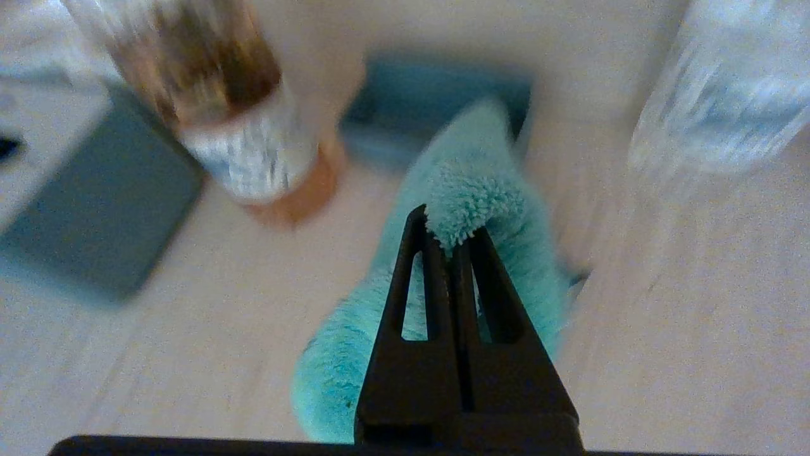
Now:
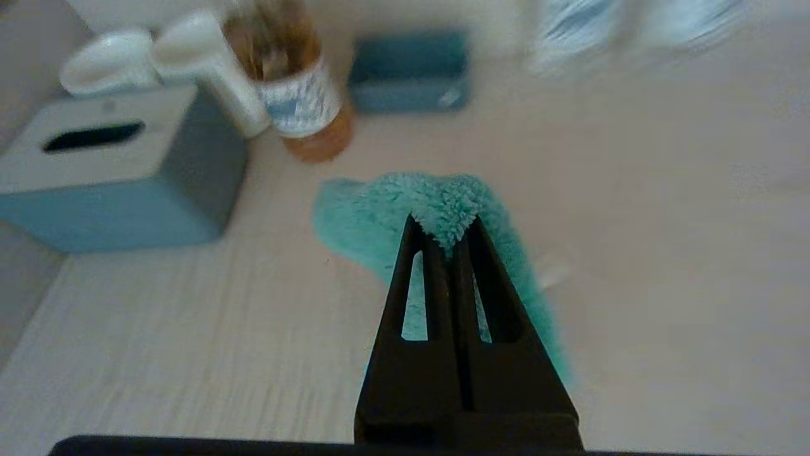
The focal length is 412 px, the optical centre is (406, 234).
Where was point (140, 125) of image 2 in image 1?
[21, 145]
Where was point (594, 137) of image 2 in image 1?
[715, 325]
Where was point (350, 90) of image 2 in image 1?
[343, 133]
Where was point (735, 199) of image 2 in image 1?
out of view
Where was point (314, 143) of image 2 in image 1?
[266, 211]
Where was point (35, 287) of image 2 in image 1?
out of view
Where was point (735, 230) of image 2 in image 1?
out of view
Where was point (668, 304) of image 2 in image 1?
out of view
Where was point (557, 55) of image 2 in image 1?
[693, 161]
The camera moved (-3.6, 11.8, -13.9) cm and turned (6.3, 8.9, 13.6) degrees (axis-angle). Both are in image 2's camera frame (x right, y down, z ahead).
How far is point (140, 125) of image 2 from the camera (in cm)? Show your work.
Match in image 1: (21, 145)
Lens distortion: small
Corrected for the turn = (21, 145) rotated by (-6.3, -8.9, -13.6) degrees = (-124, 296)
Disparity in x = -124 - 140 = -264 px
Pixels from centre = -124 - 406 = -530 px
Depth = (focal length · move right - pixels from centre · move ahead) / disparity = (412 · (-3.6) - (-530) · (-13.9)) / (-264) = (-1483.2 - 7367) / (-264) = -8850.2 / (-264) = 33.5 cm
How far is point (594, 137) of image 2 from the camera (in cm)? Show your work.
Match in image 1: (715, 325)
Lens distortion: small
Corrected for the turn = (715, 325) rotated by (-6.3, -8.9, -13.6) degrees = (646, 299)
Disparity in y = 299 - 137 = 162 px
Pixels from centre = 299 - 234 = 65 px
Depth = (focal length · move down - pixels from centre · move ahead) / disparity = (412 · 11.8 - 65 · (-13.9)) / 162 = (4861.6 - (-903.5)) / 162 = 5765.1 / 162 = 35.6 cm
